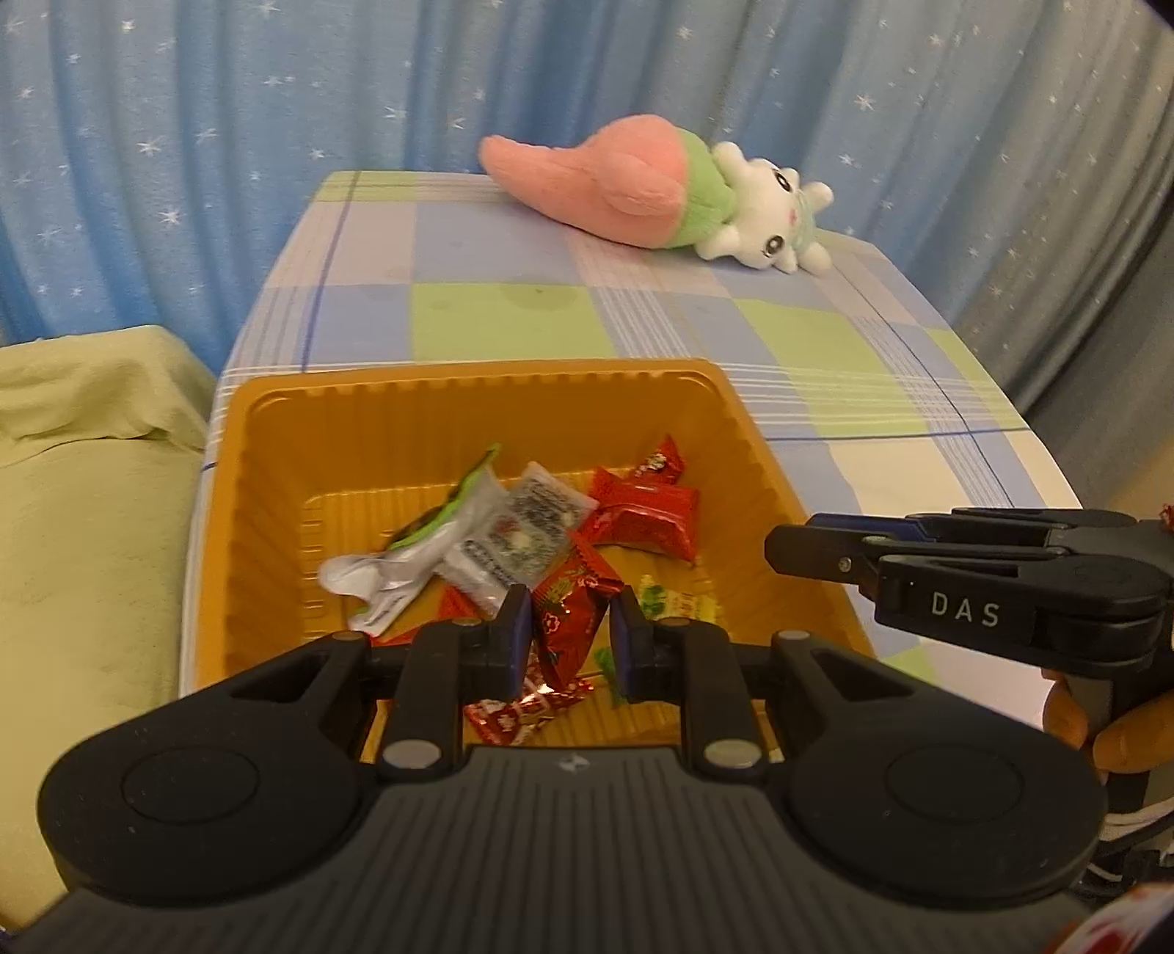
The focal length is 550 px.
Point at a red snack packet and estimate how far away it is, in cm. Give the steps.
Location: (637, 514)
Opposite edges: (598, 506), (696, 528)
Size in pixels = √((696 - 598)² + (528 - 506)²) = 100 px
Physical size ≈ 5.3 cm
Distance = focal length · physical size / size in pixels = 550 · 5.3 / 100 = 29.1 cm
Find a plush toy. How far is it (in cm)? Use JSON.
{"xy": [646, 183], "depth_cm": 43.2}
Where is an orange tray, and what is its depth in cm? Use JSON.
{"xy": [328, 461], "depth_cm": 27.2}
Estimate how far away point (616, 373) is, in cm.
29.7
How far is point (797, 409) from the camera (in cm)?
41.4
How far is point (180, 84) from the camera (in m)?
0.412
